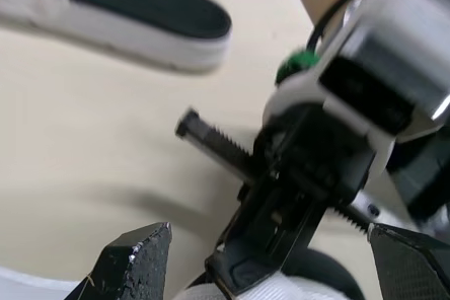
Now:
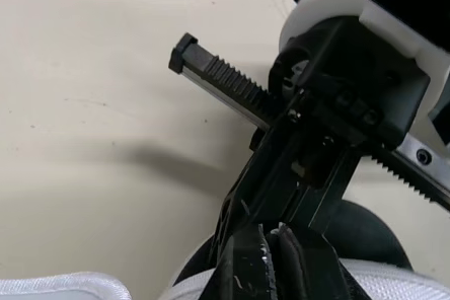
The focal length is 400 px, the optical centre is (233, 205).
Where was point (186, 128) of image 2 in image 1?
[183, 181]
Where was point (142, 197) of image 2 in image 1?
hidden
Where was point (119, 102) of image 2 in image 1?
[131, 155]
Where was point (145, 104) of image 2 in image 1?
[152, 159]
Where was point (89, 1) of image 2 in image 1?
[117, 71]
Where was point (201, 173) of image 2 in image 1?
[190, 219]
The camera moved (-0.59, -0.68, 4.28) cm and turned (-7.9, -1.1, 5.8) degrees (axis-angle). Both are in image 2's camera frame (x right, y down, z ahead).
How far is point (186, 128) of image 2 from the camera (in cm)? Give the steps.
Match in image 1: (183, 181)
Lens distortion: small
Corrected for the turn = (183, 181) rotated by (7.9, 1.1, -5.8) degrees = (185, 130)
Shift in y = 130 - 128 = 2 px, too small to triangulate
Depth ≈ 20.6 cm
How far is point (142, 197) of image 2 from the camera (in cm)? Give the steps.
Match in image 1: hidden, so can't triangulate
Depth ≈ 18.0 cm
